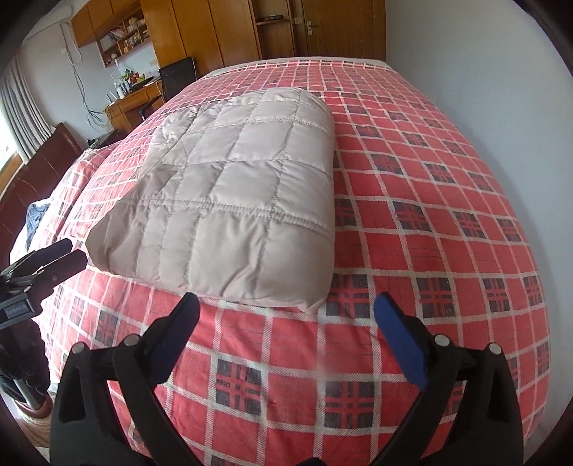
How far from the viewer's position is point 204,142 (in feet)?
0.674

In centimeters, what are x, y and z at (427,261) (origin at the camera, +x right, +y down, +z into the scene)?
(14.5, 2.8, 19.4)

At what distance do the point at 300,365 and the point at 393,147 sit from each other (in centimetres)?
33.9

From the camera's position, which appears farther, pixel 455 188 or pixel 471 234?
pixel 455 188

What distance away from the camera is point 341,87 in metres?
0.506

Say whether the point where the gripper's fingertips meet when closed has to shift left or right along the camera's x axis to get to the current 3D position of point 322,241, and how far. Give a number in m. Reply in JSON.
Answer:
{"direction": "right", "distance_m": 0.023}

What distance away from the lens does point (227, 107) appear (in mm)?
245

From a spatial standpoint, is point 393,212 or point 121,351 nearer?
point 121,351

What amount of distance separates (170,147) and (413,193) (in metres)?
0.305

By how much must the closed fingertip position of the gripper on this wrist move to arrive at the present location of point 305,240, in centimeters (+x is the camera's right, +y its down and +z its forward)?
(1.1, -3.3, 1.4)

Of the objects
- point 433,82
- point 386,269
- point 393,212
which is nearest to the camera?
point 386,269

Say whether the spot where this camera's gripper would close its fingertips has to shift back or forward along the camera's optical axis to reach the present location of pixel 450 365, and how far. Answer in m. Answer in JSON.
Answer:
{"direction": "back", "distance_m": 0.081}

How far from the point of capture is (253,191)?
0.511ft

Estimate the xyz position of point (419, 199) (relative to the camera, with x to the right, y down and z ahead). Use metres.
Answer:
(0.169, -0.045, 0.243)

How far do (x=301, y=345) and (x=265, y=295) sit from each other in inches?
2.53

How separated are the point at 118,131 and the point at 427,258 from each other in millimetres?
3549

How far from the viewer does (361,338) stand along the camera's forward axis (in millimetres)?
161

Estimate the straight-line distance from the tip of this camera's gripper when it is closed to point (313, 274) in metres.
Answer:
0.022

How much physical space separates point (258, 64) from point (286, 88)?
2.462 ft

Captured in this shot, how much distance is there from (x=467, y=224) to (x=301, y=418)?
284 millimetres

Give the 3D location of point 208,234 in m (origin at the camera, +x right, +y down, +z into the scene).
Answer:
(-0.054, 0.000, 0.145)

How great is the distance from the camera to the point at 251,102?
0.242 m

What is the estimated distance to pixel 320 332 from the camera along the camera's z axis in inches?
6.63

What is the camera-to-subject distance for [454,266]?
0.185 meters

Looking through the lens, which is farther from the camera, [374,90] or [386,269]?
[374,90]

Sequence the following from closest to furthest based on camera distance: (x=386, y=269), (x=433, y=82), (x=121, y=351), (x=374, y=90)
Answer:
(x=121, y=351)
(x=386, y=269)
(x=374, y=90)
(x=433, y=82)

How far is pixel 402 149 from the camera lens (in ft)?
1.011
